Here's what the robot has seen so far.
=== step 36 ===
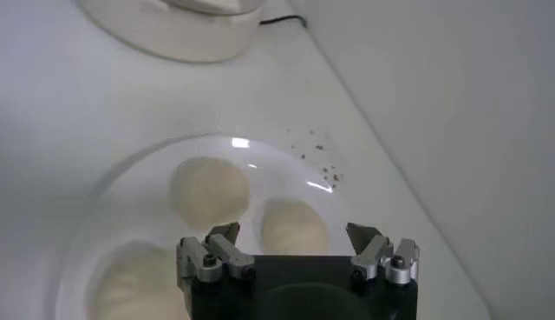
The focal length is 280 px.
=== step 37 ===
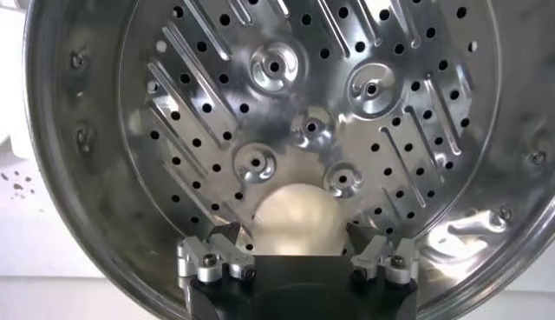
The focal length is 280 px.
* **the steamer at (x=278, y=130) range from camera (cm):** 21.7
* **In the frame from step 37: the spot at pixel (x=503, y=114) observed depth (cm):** 20.8
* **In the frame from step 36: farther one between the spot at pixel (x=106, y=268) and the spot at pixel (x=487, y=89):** spot at pixel (x=487, y=89)
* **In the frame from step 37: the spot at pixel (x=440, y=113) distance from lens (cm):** 21.6
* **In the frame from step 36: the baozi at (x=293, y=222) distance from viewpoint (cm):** 35.4
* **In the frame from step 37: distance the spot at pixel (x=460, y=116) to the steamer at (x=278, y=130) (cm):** 14.1
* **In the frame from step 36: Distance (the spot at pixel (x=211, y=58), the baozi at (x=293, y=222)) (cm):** 26.6
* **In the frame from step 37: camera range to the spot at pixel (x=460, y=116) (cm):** 21.7
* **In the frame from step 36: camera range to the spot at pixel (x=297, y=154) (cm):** 41.2
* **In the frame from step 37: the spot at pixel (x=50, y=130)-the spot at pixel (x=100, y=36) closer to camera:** spot at pixel (x=50, y=130)
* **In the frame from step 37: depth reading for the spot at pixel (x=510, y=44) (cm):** 19.1
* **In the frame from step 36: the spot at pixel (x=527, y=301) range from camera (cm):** 37.5
